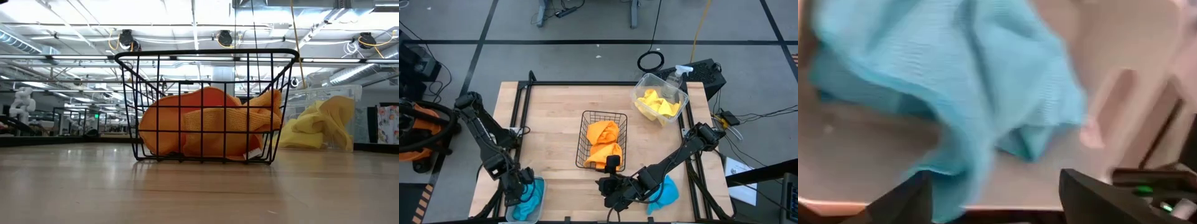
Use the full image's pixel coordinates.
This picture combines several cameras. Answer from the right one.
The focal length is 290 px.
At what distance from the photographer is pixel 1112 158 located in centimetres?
19.3

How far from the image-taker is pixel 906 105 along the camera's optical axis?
177 millimetres

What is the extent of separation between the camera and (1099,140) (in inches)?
7.86

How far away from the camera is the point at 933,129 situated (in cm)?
20.9

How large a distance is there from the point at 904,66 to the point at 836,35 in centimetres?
3.1

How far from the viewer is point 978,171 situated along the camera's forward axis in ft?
0.459

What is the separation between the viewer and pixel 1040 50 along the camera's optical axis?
0.167 metres

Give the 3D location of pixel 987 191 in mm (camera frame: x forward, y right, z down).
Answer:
(170, -6, 47)

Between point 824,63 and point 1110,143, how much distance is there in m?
0.180

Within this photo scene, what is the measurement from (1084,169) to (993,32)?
110mm

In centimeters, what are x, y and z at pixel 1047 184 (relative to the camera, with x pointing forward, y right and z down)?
(20.1, 3.4, 4.9)

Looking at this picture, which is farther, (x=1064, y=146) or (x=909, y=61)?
(x=1064, y=146)

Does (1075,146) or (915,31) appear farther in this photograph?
(1075,146)

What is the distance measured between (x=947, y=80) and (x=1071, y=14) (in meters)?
0.139

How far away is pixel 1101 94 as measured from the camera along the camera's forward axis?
0.202 metres

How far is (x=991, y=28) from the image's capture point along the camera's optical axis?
151 millimetres

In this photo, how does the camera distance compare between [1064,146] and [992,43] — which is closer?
[992,43]
